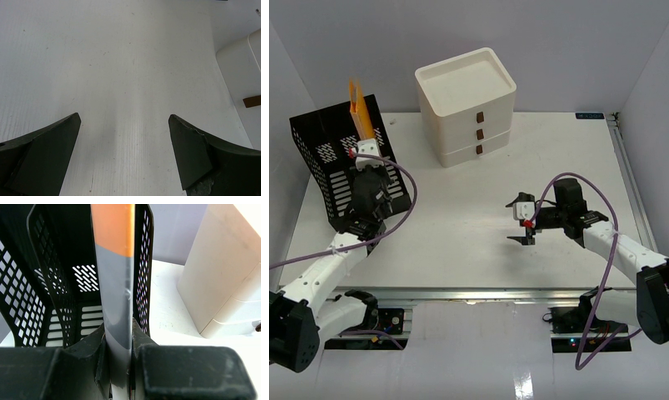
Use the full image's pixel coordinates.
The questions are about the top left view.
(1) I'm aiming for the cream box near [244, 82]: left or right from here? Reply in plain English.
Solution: The cream box near [244, 82] lies to the gripper's right.
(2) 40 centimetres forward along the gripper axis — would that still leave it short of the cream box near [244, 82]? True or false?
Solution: false
